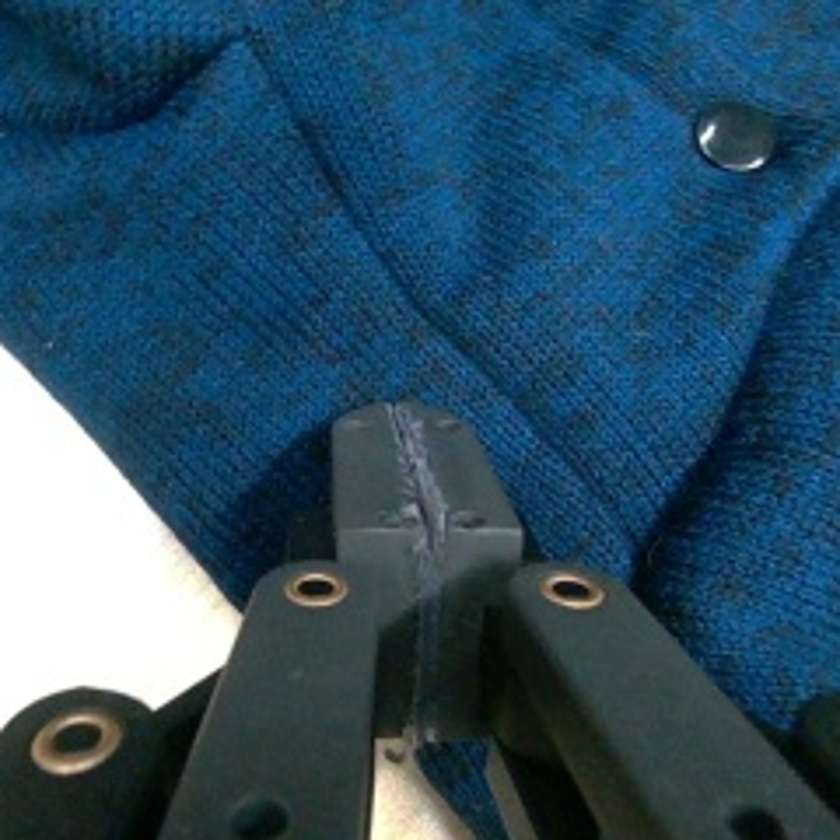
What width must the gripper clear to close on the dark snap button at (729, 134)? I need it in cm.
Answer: I'd say 1.5cm.
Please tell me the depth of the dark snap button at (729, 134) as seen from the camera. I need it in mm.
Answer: Its depth is about 136mm.
